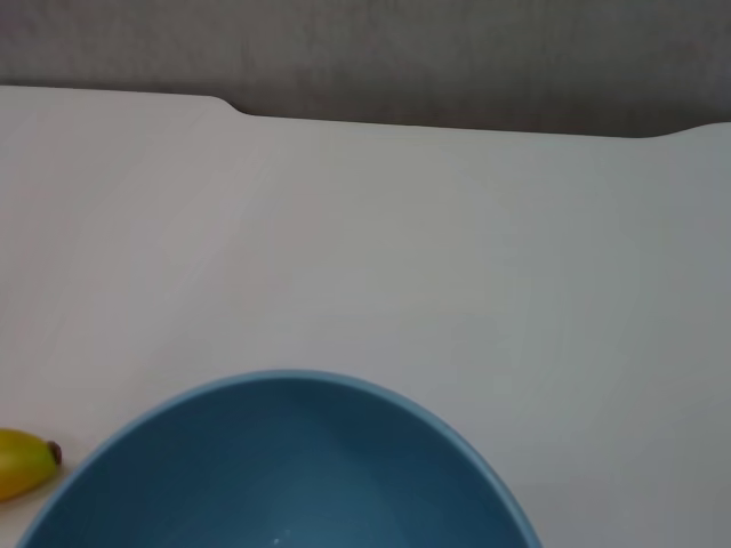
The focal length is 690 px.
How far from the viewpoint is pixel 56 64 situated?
2.154ft

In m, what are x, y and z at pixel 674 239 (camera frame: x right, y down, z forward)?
(0.168, -0.020, 0.389)

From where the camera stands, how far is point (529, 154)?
466 mm

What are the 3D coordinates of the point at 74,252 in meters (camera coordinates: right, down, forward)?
(-0.208, -0.016, 0.485)

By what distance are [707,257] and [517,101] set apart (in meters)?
0.191

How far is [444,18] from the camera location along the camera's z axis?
47.9 cm

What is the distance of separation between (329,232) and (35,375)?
7.64 inches

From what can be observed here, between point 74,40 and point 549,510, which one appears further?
point 74,40

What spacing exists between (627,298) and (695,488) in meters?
0.107

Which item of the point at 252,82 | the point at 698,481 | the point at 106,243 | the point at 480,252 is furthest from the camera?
the point at 252,82

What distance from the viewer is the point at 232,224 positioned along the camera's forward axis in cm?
47.4

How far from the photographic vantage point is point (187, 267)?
1.481 feet

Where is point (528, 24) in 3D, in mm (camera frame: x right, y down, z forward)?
(102, -166, 460)

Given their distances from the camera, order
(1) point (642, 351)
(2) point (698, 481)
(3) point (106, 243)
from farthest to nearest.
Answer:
(3) point (106, 243), (1) point (642, 351), (2) point (698, 481)

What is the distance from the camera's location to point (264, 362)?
382mm

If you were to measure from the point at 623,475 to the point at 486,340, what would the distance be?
9.5 centimetres

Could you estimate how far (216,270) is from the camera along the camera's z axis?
444mm

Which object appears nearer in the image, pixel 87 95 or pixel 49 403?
pixel 49 403

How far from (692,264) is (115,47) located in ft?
1.655

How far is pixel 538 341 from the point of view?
1.170 feet

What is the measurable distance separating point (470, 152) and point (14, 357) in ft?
1.050

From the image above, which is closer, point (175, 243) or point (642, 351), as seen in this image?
point (642, 351)

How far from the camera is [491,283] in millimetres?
391
